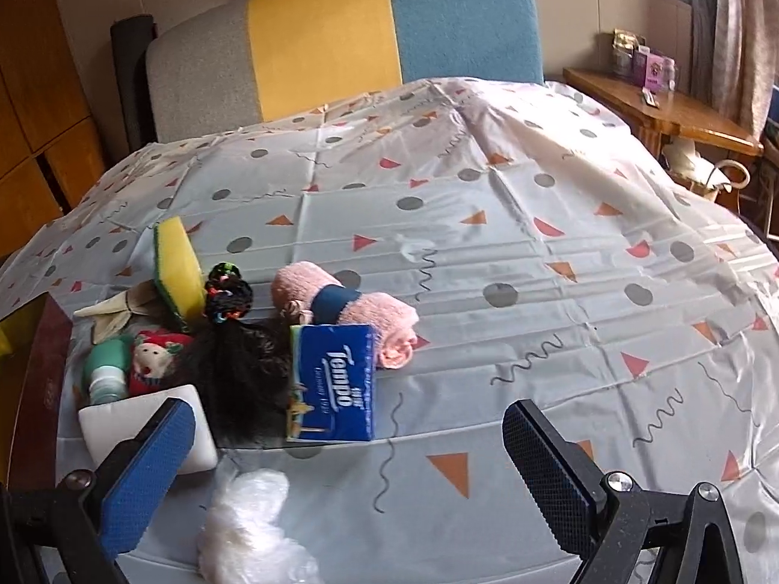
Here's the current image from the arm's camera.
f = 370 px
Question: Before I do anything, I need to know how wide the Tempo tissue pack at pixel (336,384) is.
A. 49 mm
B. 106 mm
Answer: A

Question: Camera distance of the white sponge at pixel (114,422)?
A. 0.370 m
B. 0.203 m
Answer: B

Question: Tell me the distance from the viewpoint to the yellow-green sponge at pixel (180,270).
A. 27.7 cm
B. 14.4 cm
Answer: A

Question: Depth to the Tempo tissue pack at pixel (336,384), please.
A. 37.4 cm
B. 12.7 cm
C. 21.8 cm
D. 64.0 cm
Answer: C

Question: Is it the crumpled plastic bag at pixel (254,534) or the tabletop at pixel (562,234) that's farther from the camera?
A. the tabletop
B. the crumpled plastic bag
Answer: A

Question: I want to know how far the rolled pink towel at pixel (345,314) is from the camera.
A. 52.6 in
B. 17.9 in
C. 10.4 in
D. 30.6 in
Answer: C

